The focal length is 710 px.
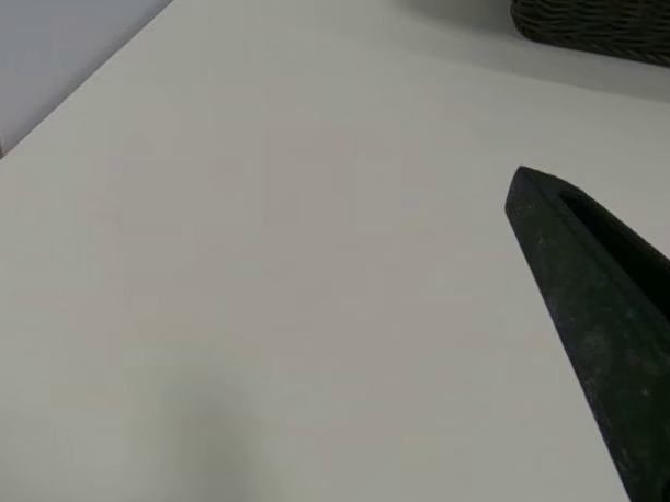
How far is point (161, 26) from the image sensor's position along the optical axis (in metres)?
0.47

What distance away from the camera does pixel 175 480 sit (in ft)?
0.76

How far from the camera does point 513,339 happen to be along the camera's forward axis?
0.30 m

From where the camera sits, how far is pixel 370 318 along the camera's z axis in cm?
29.6

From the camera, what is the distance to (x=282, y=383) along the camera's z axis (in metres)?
0.27

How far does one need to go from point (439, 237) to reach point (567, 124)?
0.13 meters

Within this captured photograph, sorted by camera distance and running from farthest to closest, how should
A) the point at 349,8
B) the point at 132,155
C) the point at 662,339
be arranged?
the point at 349,8, the point at 132,155, the point at 662,339

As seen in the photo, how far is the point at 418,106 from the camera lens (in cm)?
42.1

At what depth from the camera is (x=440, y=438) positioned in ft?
0.85

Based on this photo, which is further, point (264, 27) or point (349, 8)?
point (349, 8)

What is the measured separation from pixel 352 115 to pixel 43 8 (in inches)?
7.12

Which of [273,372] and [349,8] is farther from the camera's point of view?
[349,8]

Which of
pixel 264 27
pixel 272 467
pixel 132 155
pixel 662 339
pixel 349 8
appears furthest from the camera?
pixel 349 8

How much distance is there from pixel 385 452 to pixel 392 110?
0.22m

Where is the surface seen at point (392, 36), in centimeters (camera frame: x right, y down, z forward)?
(3.7, -14.5, 48.6)

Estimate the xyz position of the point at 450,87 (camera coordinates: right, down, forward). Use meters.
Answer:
(0.067, -0.099, 0.442)

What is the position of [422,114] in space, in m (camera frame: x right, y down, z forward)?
(0.048, -0.078, 0.416)

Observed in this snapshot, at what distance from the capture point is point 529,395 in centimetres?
28.0

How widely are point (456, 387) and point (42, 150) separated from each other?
0.23 metres

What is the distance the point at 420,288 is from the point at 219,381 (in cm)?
9.7

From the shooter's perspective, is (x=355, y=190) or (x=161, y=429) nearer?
(x=161, y=429)

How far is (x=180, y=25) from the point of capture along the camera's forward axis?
469mm

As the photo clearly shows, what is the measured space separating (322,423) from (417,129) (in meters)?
0.20
